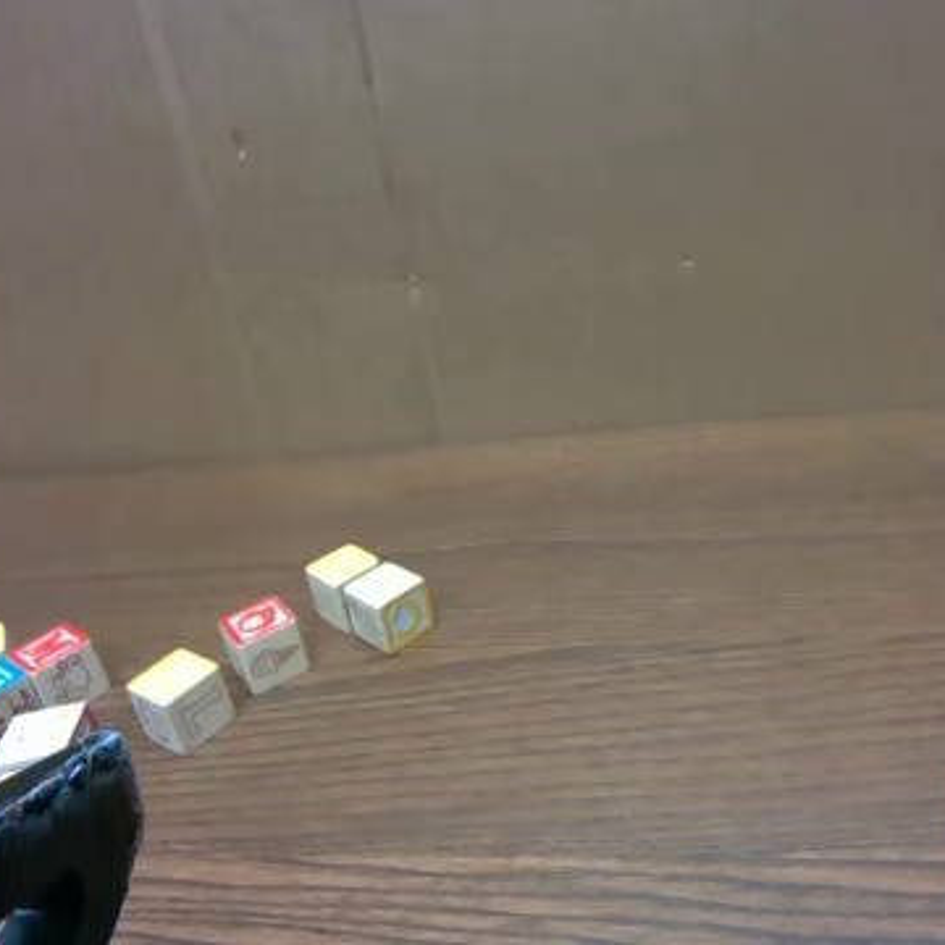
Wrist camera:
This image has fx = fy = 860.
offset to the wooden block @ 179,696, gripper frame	Left 6.3 in, down 6.7 in, forward 8.7 in
